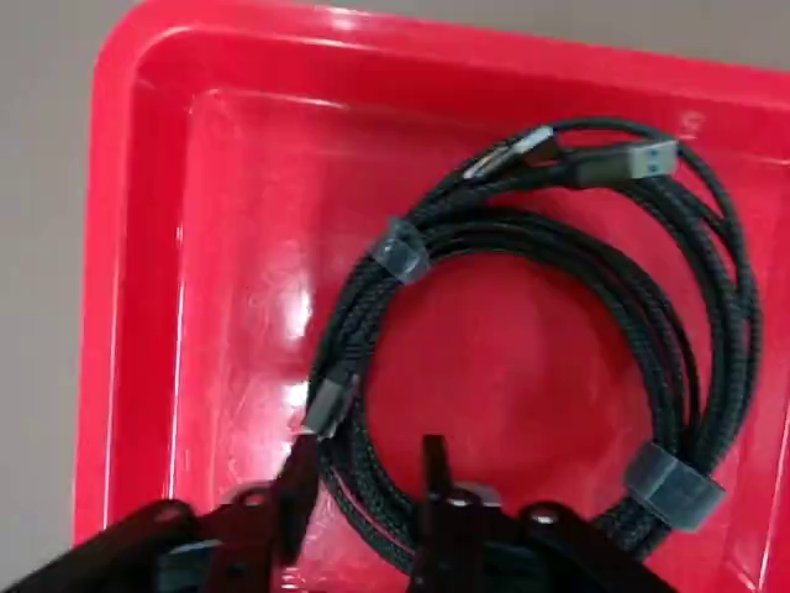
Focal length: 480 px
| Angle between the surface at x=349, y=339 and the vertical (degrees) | 78 |
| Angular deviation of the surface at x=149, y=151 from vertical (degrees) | 15 |
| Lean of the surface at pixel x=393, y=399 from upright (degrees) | 89 |
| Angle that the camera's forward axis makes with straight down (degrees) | 5 |
